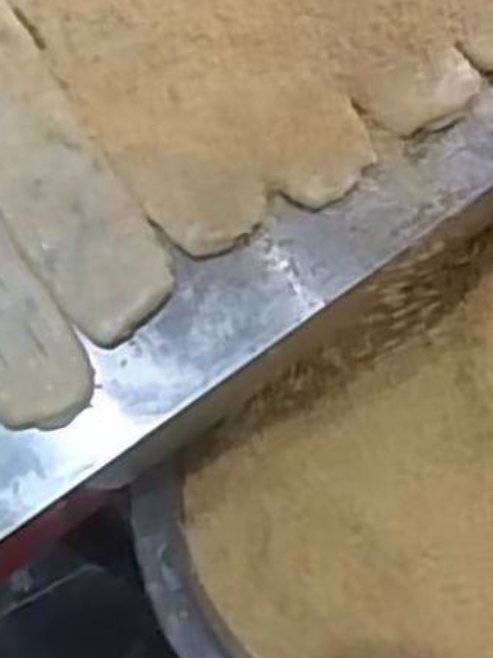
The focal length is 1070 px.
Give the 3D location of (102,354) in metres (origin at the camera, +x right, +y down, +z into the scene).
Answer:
(-0.060, 0.010, 0.447)

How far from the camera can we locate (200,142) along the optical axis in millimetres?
462

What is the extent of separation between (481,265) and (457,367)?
0.06 metres

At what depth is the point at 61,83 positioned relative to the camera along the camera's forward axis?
47.2 centimetres

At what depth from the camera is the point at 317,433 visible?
0.54 meters

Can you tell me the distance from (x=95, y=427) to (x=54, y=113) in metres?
0.14

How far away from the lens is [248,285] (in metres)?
0.46

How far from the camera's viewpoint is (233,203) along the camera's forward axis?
0.46 m

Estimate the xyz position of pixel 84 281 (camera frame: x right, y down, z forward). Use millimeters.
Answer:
(-68, -21, 451)

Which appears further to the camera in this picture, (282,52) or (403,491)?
(403,491)

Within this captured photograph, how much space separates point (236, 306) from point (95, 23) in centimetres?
14.6

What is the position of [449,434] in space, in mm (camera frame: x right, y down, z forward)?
(103, 53, 551)

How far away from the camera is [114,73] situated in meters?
0.47

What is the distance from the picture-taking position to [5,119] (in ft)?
1.53

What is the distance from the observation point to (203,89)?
46.9 cm

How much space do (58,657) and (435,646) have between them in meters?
0.82

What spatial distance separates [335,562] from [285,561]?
24 millimetres

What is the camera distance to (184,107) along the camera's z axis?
0.47m

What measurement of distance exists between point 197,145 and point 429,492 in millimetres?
207
